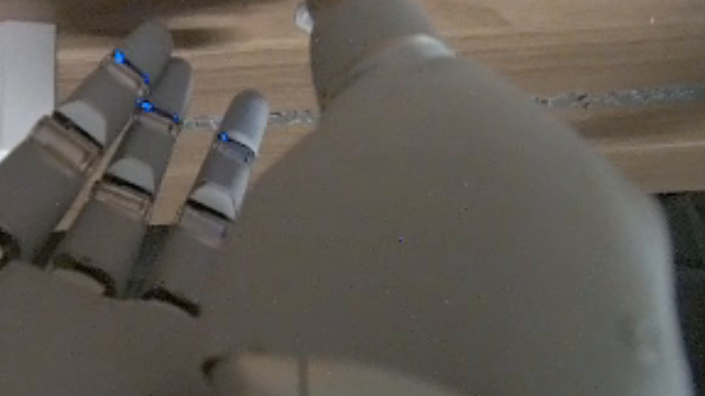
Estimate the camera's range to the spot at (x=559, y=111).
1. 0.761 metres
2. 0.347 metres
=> 2
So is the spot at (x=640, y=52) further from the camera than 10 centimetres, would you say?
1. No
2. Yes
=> 2
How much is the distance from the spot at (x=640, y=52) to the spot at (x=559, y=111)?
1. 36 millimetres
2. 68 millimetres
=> 2
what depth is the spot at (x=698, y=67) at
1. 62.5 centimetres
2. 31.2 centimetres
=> 2
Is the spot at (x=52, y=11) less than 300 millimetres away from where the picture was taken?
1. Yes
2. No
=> 1
